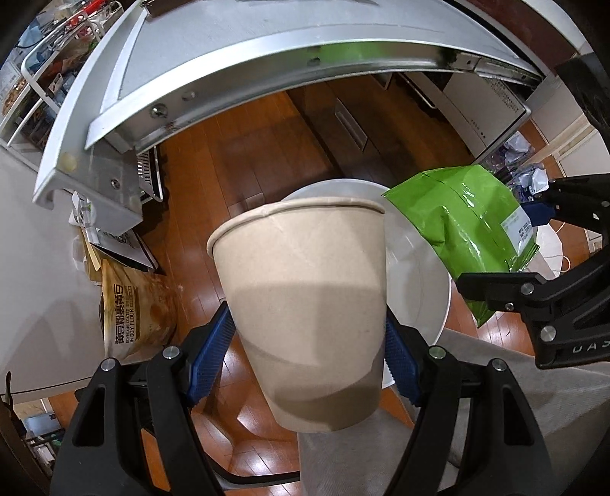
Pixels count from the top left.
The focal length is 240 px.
Question: How far off is the paper cup located at (x=305, y=305) from whoever took this picture? Reply in plain English.
Answer: Around 2.9 inches.

Question: depth of the bench located at (x=267, y=50)
Reply in plain English.
Answer: Looks like 2.4 inches.

Question: Need to know the nearer one: the spot at pixel (x=394, y=359) or the spot at pixel (x=400, y=98). Reply in plain English.
Answer: The spot at pixel (x=394, y=359) is nearer the lens.

Question: need distance the paper cup located at (x=305, y=305) to the bench located at (x=267, y=50)
Reply in plain English.
Answer: Approximately 3.6 inches.

